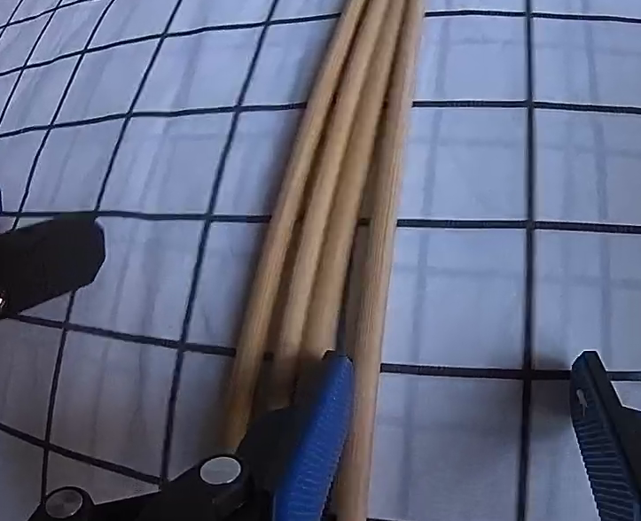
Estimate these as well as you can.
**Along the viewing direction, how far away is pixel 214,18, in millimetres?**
199

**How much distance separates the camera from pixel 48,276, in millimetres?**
119

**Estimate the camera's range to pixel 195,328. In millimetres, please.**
153

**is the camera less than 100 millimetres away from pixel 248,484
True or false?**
True.

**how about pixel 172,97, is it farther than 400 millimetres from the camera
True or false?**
False.

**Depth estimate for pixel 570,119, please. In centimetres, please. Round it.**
14

